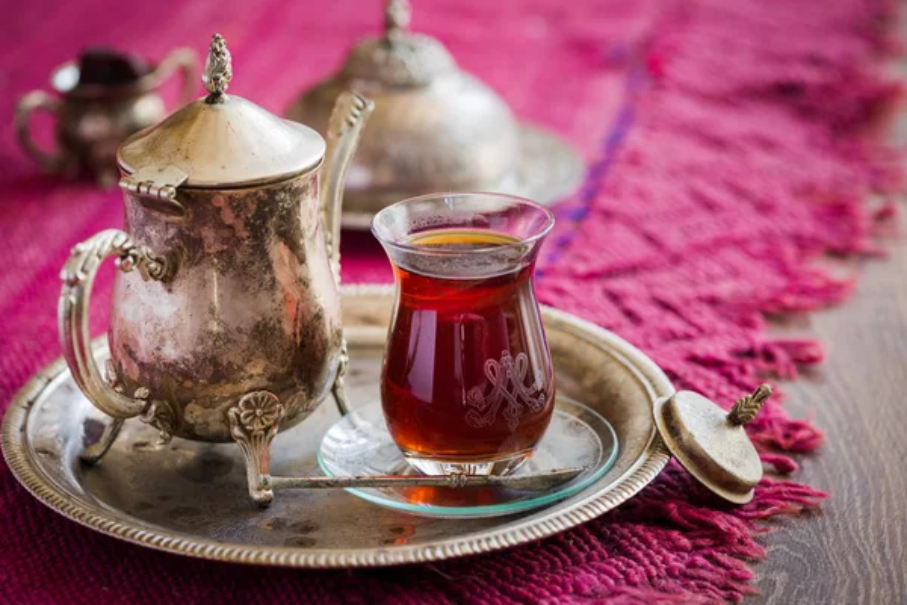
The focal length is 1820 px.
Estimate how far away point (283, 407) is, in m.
0.61
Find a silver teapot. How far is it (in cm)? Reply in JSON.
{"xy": [218, 276], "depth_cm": 59.2}
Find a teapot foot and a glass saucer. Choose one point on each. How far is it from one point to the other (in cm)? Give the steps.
Teapot foot: at (256, 439), depth: about 60.0 cm
Glass saucer: at (469, 502), depth: about 59.1 cm
Gap in the image plane: about 7.3 cm
Depth gap = 60.0 - 59.1 = 0.9 cm
Straight-line distance = sqrt(gap in the image plane^2 + depth gap^2) = sqrt(7.3^2 + 0.9^2) = 7.4 cm
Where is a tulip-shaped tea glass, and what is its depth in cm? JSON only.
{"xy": [466, 333], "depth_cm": 59.1}
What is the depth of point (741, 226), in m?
0.89
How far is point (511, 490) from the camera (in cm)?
59.8
